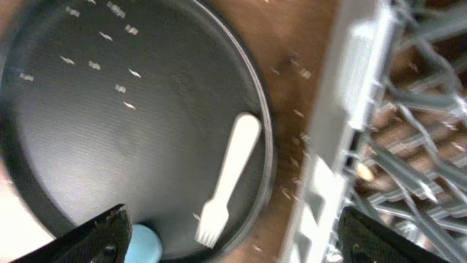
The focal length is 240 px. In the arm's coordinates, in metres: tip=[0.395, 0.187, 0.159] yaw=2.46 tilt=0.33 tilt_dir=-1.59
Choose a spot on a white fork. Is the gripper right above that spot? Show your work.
White fork: pixel (246, 124)
Where the gripper would land: (263, 139)
Offset right in the picture ≈ -0.017 m
Offset up in the picture ≈ 0.016 m
Picture right, in the arm's axes = (cos(yaw), sin(yaw)) = (cos(2.46), sin(2.46)) = (-0.777, 0.630)
Picture up, in the arm's axes = (-sin(yaw), cos(yaw)) = (-0.630, -0.777)
Move = offset right × picture right + offset up × picture up = -0.017 × (-0.777, 0.630) + 0.016 × (-0.630, -0.777) = (0.003, -0.023) m
Target = tip + move = (0.395, 0.187) + (0.003, -0.023) = (0.398, 0.164) m
Distance to move = √(0.003² + (-0.023)²) = 0.023 m
Lined up (within 0.02 m)? 0.023 ≥ 0.02, so no
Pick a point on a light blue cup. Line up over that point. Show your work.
Light blue cup: pixel (144, 248)
Where the gripper would land: (263, 139)
Offset right in the picture ≈ -0.140 m
Offset up in the picture ≈ -0.143 m
Picture right, in the arm's axes = (cos(yaw), sin(yaw)) = (cos(2.46), sin(2.46)) = (-0.777, 0.630)
Picture up, in the arm's axes = (-sin(yaw), cos(yaw)) = (-0.630, -0.777)
Move = offset right × picture right + offset up × picture up = -0.140 × (-0.777, 0.630) + (-0.143) × (-0.630, -0.777) = (0.199, 0.023) m
Target = tip + move = (0.395, 0.187) + (0.199, 0.023) = (0.594, 0.210) m
Distance to move = √(0.199² + 0.023²) = 0.200 m
Lined up before moving (within 0.02 m)? 0.200 ≥ 0.02, so no
